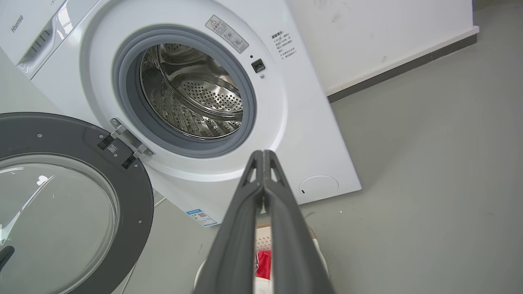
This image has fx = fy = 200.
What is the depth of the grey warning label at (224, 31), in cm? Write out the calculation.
Real size ≈ 8.2 cm
Edge pixels: (209, 19), (245, 48)
Size in the image = sqrt((245 - 209)^2 + (48 - 19)^2) = 46 px
Depth = focal length * real size / size in the image = 200 * 8.2 / 46 = 35.7 cm
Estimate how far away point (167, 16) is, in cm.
36.8
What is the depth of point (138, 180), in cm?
55.4
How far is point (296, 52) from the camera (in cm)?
37.0
